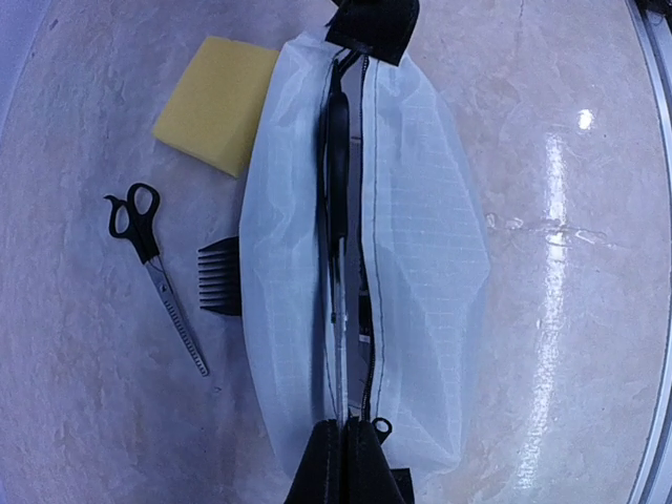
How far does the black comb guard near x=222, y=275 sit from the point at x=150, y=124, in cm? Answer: Just about 14.7 cm.
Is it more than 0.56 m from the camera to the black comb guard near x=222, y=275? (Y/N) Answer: N.
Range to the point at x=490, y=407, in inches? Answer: Somewhere near 7.6 in.
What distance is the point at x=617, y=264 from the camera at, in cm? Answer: It's 18.3 cm away.
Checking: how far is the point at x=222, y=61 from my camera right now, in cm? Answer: The depth is 21.9 cm.
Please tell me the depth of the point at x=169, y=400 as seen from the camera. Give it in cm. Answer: I'd estimate 24.1 cm.
